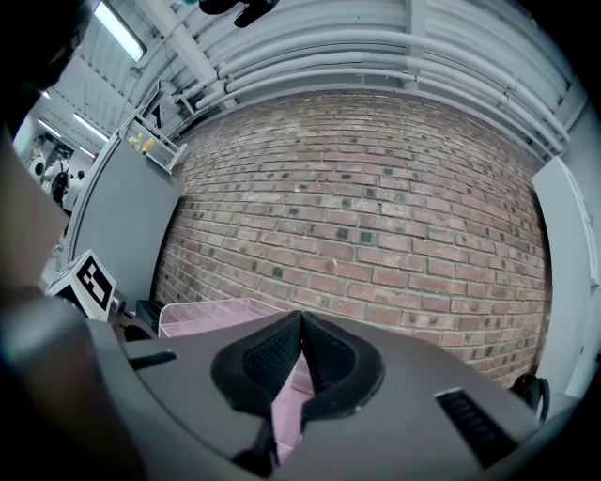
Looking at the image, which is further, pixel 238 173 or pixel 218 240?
pixel 238 173

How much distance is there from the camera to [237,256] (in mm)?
560

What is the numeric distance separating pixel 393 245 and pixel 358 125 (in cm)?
65.7

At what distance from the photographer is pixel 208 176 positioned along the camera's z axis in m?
0.799

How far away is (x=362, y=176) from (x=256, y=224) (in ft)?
1.557

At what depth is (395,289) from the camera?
381 mm

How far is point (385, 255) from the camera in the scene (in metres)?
0.417

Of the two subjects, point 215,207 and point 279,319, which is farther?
point 215,207

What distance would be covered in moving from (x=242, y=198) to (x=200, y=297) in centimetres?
51.5

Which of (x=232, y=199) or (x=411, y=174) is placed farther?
(x=232, y=199)

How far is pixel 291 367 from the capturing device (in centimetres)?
8.3

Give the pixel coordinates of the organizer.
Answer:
(211, 315)

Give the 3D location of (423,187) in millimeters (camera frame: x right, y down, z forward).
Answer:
(481, -208, 435)

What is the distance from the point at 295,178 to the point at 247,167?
0.322 m

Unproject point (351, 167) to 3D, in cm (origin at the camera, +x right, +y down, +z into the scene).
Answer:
(21.0, -30.4, 53.7)

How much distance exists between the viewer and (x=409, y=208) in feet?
1.419

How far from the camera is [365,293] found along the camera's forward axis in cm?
40.2

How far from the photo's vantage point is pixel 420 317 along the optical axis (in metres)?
0.334
